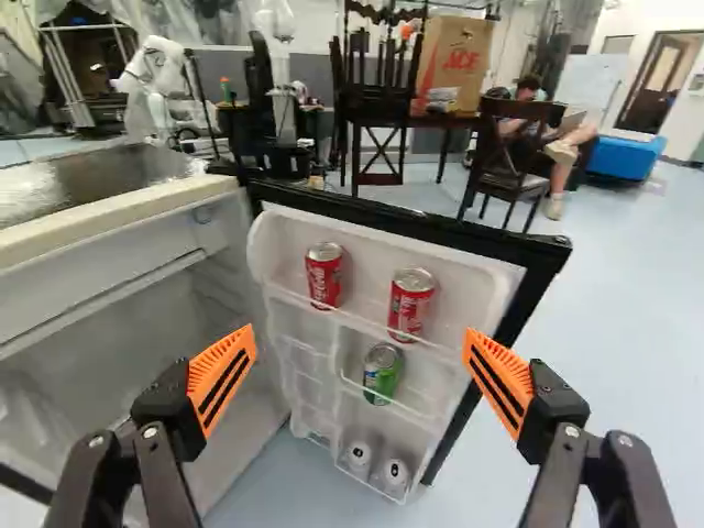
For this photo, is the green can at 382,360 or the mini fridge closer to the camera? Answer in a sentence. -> The green can is closer.
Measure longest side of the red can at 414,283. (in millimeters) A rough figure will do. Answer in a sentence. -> It's 90 millimetres long.
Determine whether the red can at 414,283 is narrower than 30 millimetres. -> no
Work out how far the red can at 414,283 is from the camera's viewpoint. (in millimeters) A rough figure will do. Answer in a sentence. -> The depth is 342 millimetres.
